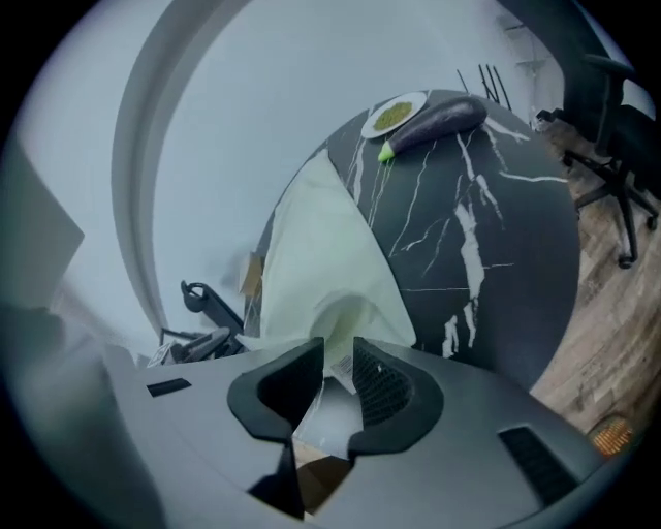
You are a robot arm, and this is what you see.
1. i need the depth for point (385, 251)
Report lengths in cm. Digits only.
16.7
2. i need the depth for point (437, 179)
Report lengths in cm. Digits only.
14.5
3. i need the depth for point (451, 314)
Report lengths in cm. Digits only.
10.1
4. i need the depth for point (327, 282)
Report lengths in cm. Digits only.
21.4
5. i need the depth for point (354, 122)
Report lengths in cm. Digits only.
38.8
